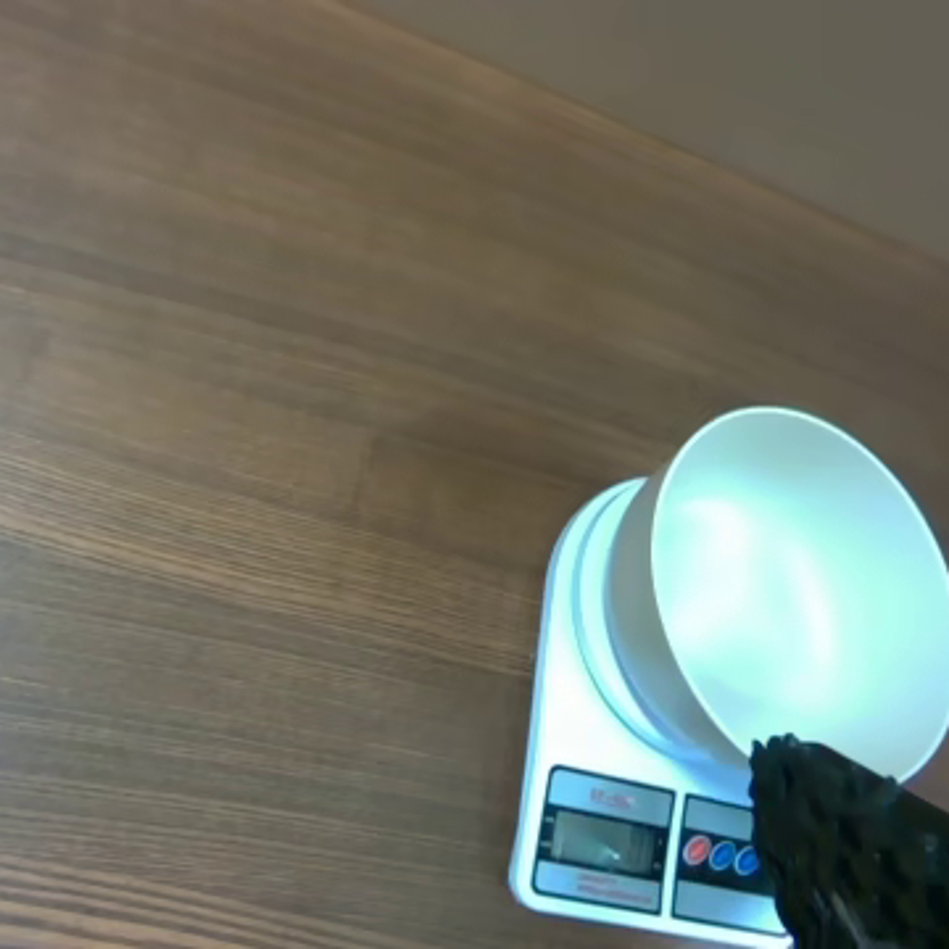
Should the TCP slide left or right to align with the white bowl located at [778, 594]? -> right
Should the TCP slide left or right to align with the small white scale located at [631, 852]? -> right
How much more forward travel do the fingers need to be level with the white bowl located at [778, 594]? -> 29.1 centimeters
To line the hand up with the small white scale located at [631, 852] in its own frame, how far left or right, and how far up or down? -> 11.6 centimeters right, then 25.2 centimeters down
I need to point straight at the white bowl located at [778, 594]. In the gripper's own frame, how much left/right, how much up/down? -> 20.3 centimeters right, then 17.1 centimeters down
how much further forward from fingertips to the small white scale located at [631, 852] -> 20.2 centimeters
